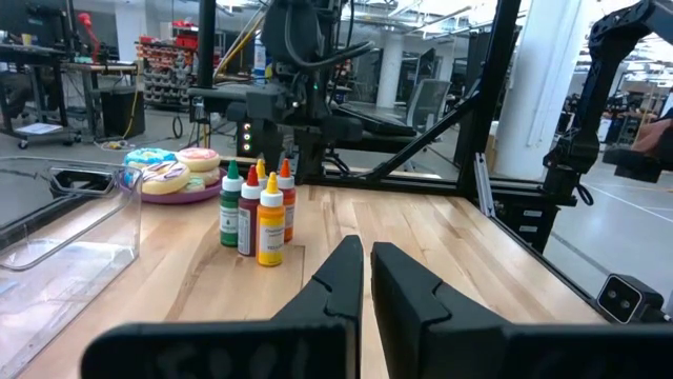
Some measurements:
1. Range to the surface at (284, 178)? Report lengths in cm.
43.2 centimetres
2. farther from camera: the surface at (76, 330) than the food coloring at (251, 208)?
No
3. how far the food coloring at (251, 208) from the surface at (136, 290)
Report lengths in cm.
15.3 centimetres
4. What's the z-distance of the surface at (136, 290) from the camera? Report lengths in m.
0.365 metres
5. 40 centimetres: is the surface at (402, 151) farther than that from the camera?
Yes
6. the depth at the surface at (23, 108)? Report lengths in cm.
349.8 centimetres
